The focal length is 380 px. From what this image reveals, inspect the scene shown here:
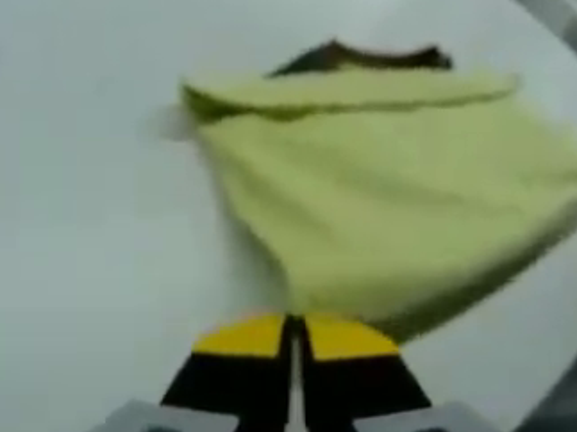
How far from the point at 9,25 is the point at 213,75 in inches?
7.37

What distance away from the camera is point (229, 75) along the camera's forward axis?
0.257m

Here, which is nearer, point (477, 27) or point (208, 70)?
point (208, 70)

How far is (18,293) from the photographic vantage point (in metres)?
0.140

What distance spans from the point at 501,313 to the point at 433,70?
0.226 m

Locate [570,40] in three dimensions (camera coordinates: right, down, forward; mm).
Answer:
(1711, -971, 1634)

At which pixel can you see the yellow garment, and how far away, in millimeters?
(393, 193), 215 millimeters

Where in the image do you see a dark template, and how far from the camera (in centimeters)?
[358, 59], 29.7 centimeters

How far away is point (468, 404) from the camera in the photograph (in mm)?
170

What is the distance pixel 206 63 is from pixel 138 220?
0.139 metres

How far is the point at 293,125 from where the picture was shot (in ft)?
0.760

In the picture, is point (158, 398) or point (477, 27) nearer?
point (158, 398)

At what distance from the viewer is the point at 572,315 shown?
22.2 centimetres

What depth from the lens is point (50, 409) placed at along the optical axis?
120 mm

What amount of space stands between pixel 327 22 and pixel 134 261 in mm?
301

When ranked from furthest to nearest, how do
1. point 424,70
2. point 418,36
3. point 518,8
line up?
point 518,8, point 418,36, point 424,70

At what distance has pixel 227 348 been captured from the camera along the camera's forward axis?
0.306ft

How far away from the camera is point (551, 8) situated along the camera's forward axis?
3.349 metres

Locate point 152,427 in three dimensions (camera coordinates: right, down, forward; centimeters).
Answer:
(-2.5, 4.0, 6.0)
